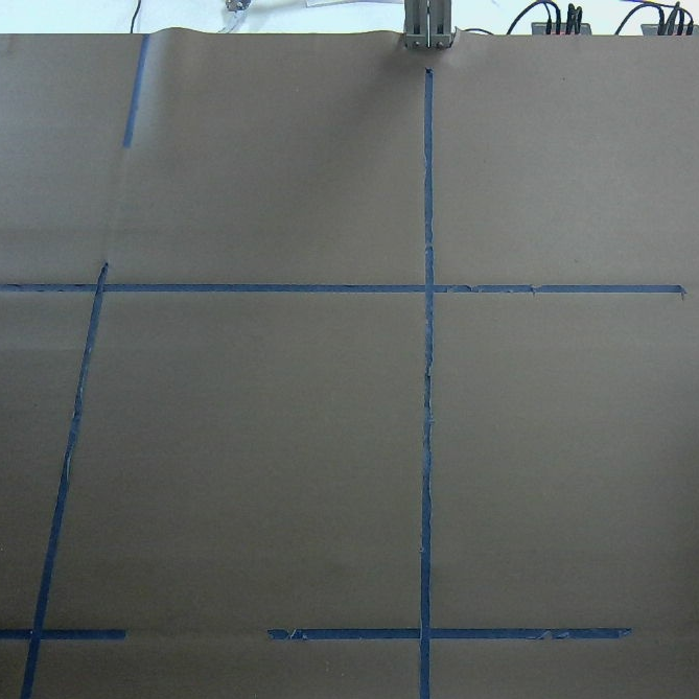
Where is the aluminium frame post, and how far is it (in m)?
(428, 23), 0.990 m
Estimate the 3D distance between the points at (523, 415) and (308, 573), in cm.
29.5
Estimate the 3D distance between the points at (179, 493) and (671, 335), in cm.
59.8
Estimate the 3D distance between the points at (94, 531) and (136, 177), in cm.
45.4
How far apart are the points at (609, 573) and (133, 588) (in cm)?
50.5
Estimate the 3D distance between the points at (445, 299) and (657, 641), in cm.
45.1
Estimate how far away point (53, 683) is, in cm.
73.5
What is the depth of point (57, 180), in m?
0.947
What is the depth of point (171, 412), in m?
0.841
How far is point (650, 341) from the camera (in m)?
0.879
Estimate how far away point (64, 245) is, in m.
0.915
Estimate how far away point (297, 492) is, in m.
0.809
